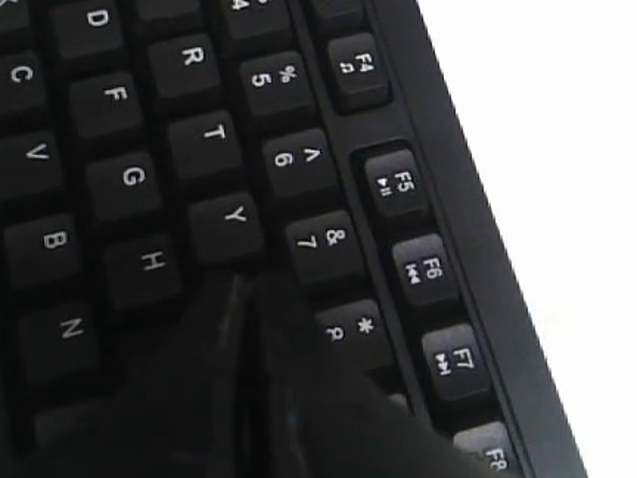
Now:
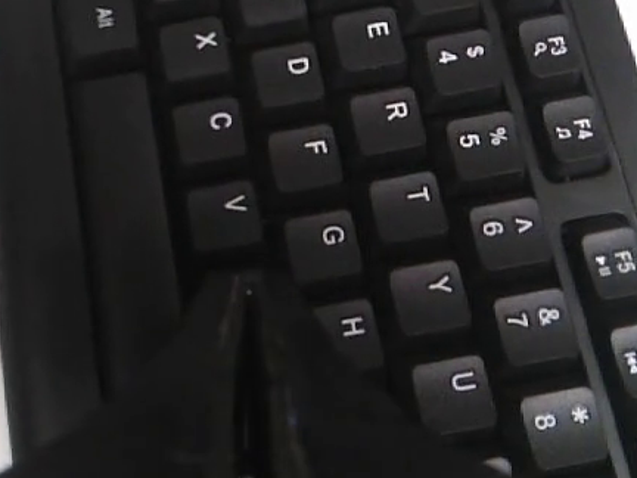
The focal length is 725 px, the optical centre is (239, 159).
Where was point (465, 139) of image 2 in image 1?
[257, 78]
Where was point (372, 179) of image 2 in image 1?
[170, 121]
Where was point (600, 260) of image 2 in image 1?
[382, 181]
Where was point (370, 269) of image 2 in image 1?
[169, 205]
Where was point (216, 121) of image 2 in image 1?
[16, 74]
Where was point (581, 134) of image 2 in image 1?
[363, 68]
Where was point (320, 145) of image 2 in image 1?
[120, 91]
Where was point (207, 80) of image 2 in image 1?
[7, 35]
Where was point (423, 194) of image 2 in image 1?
[219, 131]
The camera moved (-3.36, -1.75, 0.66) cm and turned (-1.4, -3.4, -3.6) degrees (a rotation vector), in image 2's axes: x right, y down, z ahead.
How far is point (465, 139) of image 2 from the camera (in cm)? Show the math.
In image 1: (257, 78)
Lens distortion: small
Corrected for the turn = (257, 78) rotated by (1.4, 3.4, 3.6) degrees = (306, 62)
Disparity in x = 306 - 465 = -159 px
Pixels from centre = 306 - 239 = 67 px
Depth = (focal length * move right - pixels from centre * move ahead) / disparity = (725 * (-3.36) - 67 * 0.66) / (-159) = (-2436 - 44.22) / (-159) = -2480.22 / (-159) = 15.6 cm
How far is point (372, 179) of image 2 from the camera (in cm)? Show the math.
In image 1: (170, 121)
Lens distortion: small
Corrected for the turn = (170, 121) rotated by (1.4, 3.4, 3.6) degrees = (216, 100)
Disparity in x = 216 - 372 = -156 px
Pixels from centre = 216 - 239 = -23 px
Depth = (focal length * move right - pixels from centre * move ahead) / disparity = (725 * (-3.36) - (-23) * 0.66) / (-156) = (-2436 - (-15.18)) / (-156) = -2420.82 / (-156) = 15.5 cm
